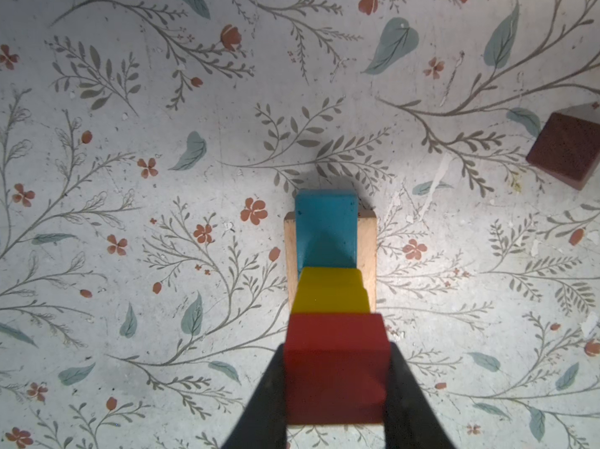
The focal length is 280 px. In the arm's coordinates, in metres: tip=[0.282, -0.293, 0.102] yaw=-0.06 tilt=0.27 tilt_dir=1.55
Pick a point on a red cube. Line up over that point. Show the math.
Red cube: pixel (336, 356)
Going straight down, the gripper lands at: (333, 362)
Error right in the picture: about 0.000 m
Error up in the picture: about 0.012 m
Picture right, in the arm's axes = (cos(yaw), sin(yaw)) = (cos(-0.06), sin(-0.06)) = (0.998, -0.060)
Picture up, in the arm's axes = (-sin(yaw), cos(yaw)) = (0.060, 0.998)
Move = error right * picture right + error up * picture up = 0.000 * (0.998, -0.060) + 0.012 * (0.060, 0.998) = (0.001, 0.012) m
New position = tip + move = (0.282, -0.293) + (0.001, 0.012) = (0.283, -0.281) m
Distance to move = sqrt(0.001^2 + 0.012^2) = 0.012 m
Lined up to begin with (within 0.02 m)? 0.012 < 0.02, so yes
